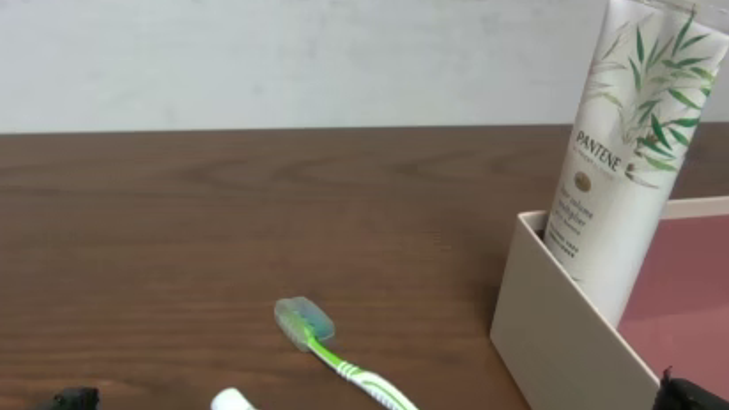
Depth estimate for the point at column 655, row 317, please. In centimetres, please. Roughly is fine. 38 cm
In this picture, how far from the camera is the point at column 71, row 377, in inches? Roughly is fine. 12 in
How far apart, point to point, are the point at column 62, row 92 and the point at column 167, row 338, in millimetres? 342 mm
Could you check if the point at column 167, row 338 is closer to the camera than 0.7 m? yep
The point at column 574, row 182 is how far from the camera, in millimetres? 273 mm
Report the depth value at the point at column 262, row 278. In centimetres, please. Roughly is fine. 40 cm
